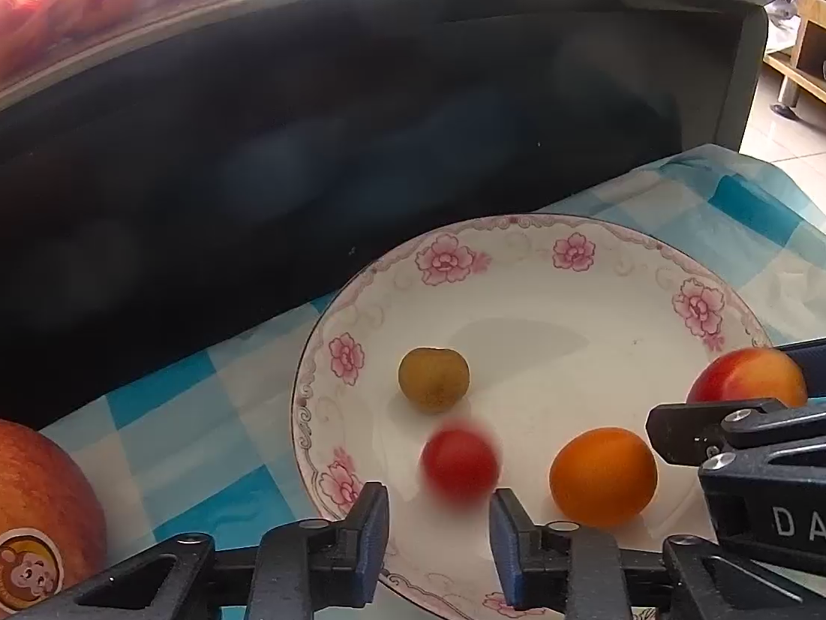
In terms of the image's left and right, which way does the yellow-green fruit seen at x=433, y=377 go to reach the white flowered plate seen at x=578, y=323? Right.
Which vertical direction in the frame gets the orange seen at x=603, y=476 over to the white flowered plate seen at x=578, y=323? Up.
In the photo, compared with the orange seen at x=603, y=476, is the yellow-green fruit seen at x=433, y=377 down or up? Up.
To get to the white flowered plate seen at x=578, y=323, which way along the depth axis does the apple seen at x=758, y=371 move, closer to the camera or farther from it? Farther.
